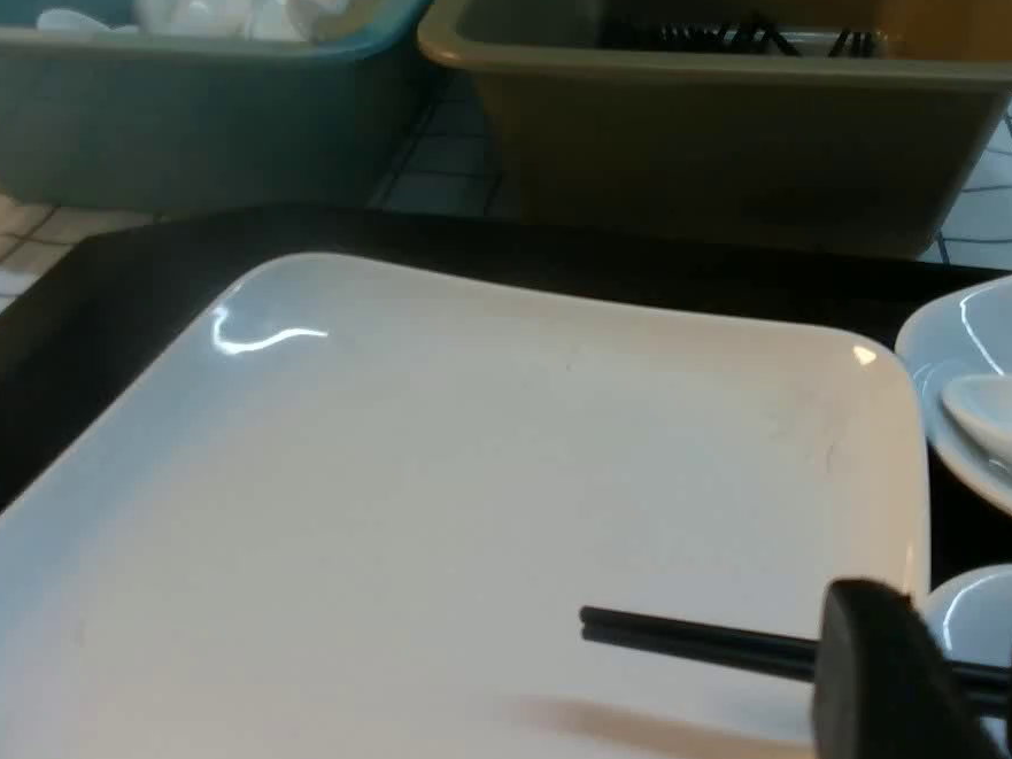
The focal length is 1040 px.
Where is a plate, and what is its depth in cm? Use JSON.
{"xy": [416, 458], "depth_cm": 33.4}
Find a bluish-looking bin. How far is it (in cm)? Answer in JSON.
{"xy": [146, 123], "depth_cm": 41.3}
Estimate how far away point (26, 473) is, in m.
0.34
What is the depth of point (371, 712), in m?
0.27
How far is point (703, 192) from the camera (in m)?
0.40
